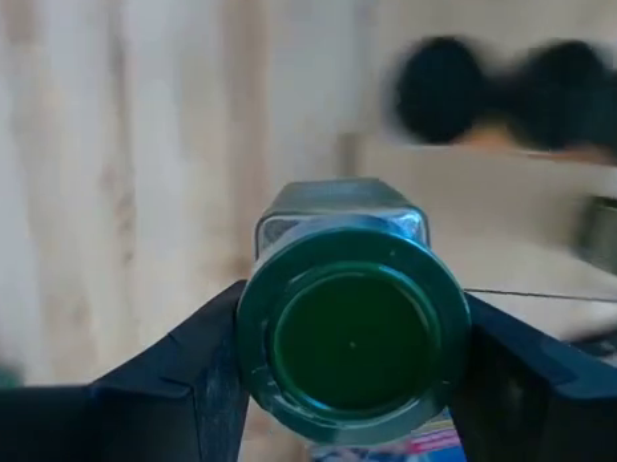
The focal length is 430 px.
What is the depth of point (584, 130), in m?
0.17
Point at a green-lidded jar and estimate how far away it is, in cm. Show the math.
Pixel: (354, 321)
Endpoints: (238, 311), (467, 311)
Span in pixels = 467 - 238 = 229 px
True span ≈ 4.2 cm
Distance = focal length × true span / span in pixels = 430 × 4.2 / 229 = 7.9 cm
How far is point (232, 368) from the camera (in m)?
0.08
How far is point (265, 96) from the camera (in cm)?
33.3
